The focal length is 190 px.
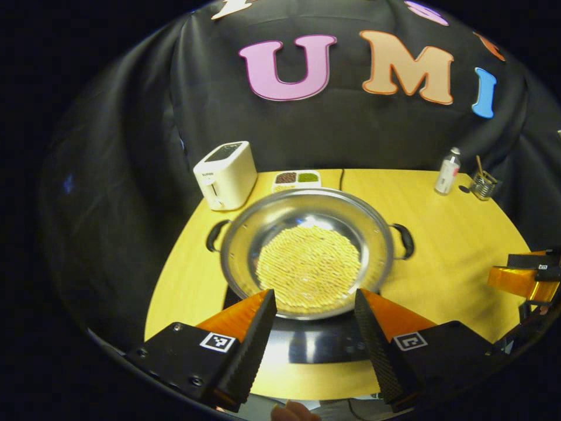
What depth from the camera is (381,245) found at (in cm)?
25.7

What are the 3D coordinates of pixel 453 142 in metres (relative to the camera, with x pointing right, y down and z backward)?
(0.621, -0.306, -0.426)

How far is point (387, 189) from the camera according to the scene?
1.676 ft

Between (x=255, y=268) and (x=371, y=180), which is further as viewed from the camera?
(x=371, y=180)

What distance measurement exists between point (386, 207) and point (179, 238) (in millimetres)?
592

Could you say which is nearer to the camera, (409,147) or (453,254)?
(453,254)

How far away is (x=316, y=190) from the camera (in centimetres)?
34.1

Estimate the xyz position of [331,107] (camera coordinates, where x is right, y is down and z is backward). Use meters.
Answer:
(0.142, -0.370, -0.494)

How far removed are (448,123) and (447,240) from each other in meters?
0.48

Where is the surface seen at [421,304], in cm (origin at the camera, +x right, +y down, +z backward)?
(24.2, 19.4, -22.3)

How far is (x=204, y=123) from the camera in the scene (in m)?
0.60

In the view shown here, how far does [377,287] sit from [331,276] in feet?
0.30

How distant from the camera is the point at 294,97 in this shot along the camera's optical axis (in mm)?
493

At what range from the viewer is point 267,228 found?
0.37m

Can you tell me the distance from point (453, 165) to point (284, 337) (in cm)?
65.0

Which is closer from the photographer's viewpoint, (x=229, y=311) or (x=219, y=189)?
(x=229, y=311)

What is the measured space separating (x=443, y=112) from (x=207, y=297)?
0.90 m

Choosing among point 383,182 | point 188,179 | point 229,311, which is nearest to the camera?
point 229,311

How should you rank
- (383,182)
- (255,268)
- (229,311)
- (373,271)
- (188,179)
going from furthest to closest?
(188,179)
(383,182)
(255,268)
(373,271)
(229,311)

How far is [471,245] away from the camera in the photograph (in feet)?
0.90

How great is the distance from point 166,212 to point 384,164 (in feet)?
2.84

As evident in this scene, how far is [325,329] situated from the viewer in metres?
0.23

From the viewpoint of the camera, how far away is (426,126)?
0.43 meters
